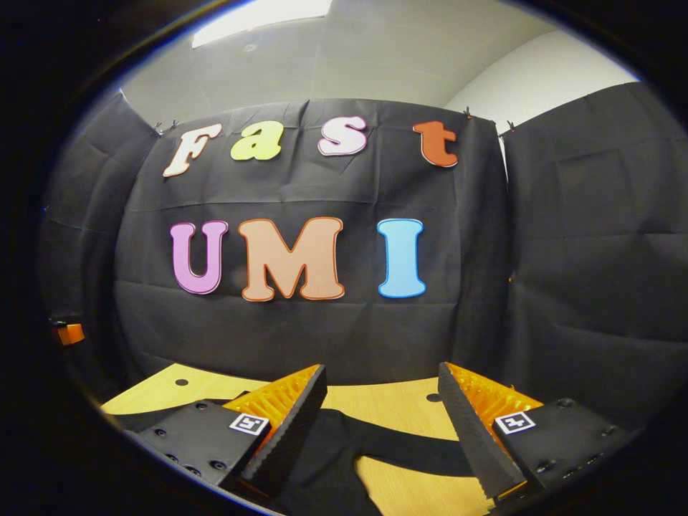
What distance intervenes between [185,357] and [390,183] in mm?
1139

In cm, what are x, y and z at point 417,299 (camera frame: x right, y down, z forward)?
(25.2, 15.8, 77.3)

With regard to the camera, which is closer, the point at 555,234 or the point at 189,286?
the point at 555,234

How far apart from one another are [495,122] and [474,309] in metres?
1.121

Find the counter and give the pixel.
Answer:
(384,405)

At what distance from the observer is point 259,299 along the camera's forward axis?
77.5 centimetres

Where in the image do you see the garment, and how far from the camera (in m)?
(327, 451), 0.334 m

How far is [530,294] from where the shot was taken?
2.319 ft

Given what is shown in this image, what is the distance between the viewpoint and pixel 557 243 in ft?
1.956

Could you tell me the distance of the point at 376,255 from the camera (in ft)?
2.599

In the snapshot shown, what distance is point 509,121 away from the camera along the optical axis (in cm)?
85.4

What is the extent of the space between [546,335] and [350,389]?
764 mm

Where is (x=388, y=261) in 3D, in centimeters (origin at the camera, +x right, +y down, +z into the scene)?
(14.9, 1.3, 78.9)

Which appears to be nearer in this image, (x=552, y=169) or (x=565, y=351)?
(x=565, y=351)

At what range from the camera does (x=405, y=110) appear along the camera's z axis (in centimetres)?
85.2

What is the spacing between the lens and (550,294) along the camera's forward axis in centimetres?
61.4

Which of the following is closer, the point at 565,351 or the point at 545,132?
the point at 565,351

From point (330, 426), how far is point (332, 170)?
0.921 metres

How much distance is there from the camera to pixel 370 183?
811mm
